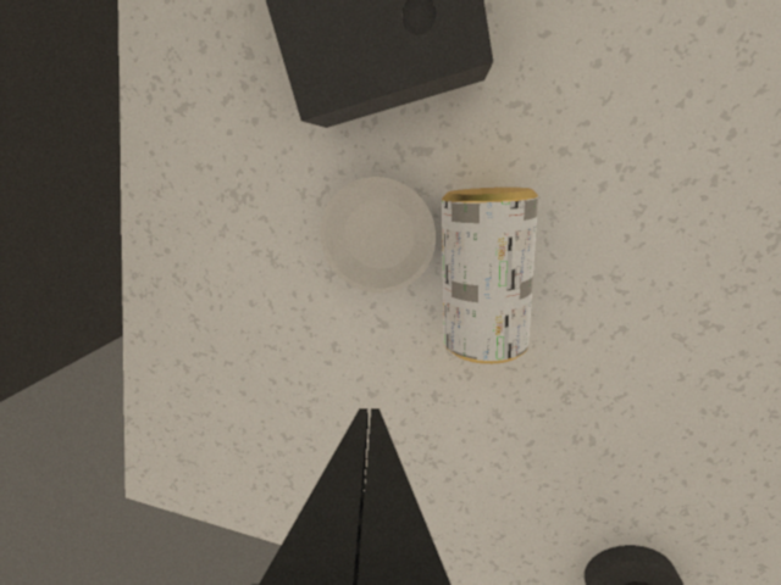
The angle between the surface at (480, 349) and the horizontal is 12 deg.
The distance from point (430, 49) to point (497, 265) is 14 cm.
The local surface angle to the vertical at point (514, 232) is 65 deg.
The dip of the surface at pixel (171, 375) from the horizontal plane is 0 deg.
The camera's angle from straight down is 20 deg.
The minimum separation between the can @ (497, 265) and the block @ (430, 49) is 7 cm.
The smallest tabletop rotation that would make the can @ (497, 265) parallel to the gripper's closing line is 86 deg.
